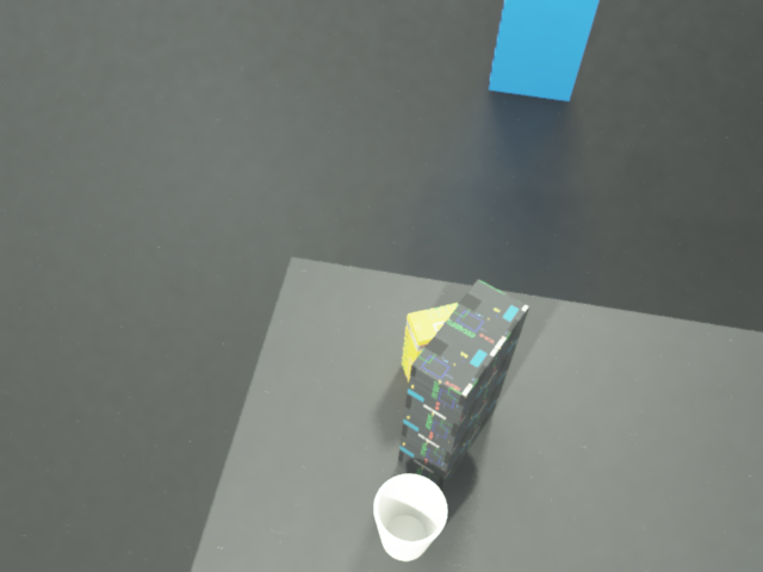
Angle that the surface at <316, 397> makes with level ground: 0°
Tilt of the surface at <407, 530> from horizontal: 0°
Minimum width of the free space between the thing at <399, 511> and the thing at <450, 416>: 27 mm
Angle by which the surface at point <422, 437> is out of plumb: 0°
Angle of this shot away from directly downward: 37°
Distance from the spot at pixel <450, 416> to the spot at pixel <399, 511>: 155 mm
